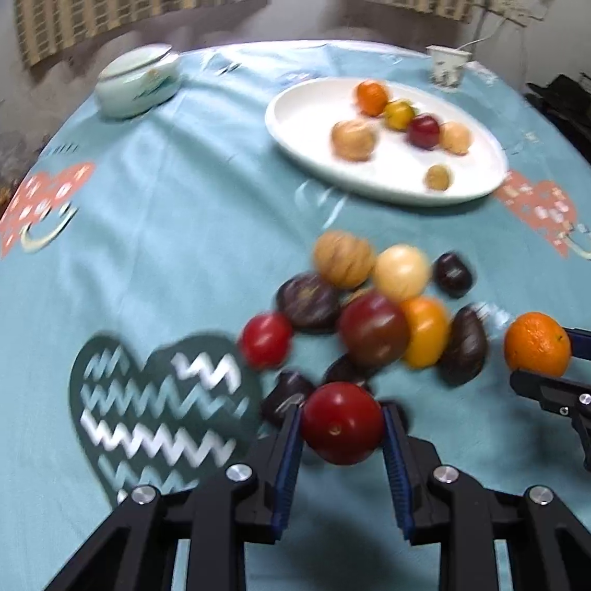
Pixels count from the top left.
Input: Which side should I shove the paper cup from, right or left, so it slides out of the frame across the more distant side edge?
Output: Right.
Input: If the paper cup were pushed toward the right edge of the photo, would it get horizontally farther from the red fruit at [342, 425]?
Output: Yes.
